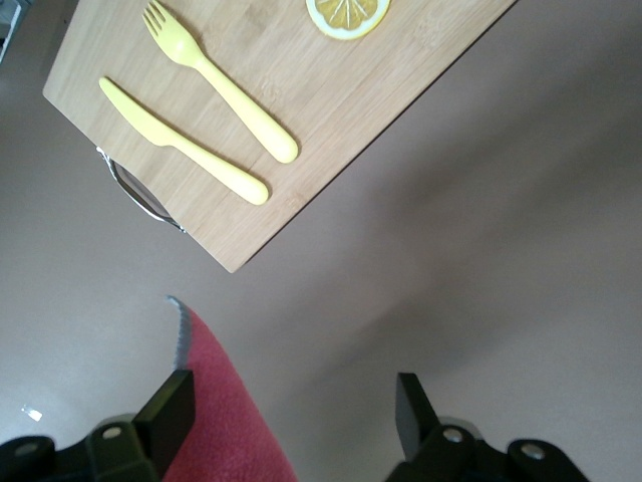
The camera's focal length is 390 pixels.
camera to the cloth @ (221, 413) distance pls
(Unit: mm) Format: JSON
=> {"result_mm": 148}
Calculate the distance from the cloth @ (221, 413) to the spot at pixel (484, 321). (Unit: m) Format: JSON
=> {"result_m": 0.267}
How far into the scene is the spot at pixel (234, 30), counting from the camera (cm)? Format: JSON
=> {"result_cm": 28.7}
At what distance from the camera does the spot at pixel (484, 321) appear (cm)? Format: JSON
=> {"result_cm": 34.4}
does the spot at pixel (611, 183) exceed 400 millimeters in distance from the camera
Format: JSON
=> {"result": false}
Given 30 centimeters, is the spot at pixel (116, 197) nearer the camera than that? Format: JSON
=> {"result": false}
